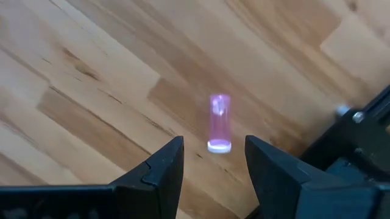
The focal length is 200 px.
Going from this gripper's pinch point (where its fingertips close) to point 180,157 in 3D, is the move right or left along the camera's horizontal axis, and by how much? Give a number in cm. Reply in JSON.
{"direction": "left", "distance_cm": 1.9}

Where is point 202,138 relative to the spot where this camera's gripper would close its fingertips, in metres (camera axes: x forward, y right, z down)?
(0.137, -0.006, 0.018)

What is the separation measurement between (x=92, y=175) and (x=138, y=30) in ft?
0.657

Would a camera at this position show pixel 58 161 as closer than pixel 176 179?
No

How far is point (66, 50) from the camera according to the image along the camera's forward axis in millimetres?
224

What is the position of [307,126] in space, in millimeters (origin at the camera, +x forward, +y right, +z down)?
(236, 129, 21)

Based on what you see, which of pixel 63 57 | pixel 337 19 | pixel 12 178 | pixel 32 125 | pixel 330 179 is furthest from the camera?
pixel 12 178

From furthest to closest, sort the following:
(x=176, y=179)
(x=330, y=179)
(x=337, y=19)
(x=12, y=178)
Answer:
(x=12, y=178) > (x=337, y=19) > (x=176, y=179) > (x=330, y=179)

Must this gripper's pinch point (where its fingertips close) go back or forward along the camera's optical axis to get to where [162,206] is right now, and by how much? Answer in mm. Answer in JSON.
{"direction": "back", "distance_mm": 45}

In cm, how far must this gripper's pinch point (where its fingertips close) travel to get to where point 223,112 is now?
12.9

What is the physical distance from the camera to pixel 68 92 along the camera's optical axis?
0.779 feet

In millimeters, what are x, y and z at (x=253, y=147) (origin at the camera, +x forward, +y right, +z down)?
(92, 25, 18)

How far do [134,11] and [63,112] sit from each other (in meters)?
0.151

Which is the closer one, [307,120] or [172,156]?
[172,156]

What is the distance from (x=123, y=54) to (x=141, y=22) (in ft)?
0.137

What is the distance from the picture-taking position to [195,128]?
24.3 centimetres

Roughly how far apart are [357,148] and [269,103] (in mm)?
105

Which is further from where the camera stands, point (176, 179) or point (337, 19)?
point (337, 19)

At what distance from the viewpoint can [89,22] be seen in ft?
0.707

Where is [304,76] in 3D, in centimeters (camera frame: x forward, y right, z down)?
(22.1, 11.9, -3.7)

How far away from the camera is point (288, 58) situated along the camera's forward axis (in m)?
0.217

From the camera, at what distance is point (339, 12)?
20.2 centimetres

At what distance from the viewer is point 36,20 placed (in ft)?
0.714

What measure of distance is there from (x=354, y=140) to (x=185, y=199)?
217 millimetres

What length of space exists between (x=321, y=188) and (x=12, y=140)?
1.133 feet

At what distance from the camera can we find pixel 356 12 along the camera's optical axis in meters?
0.202

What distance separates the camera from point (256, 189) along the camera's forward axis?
3.61 inches
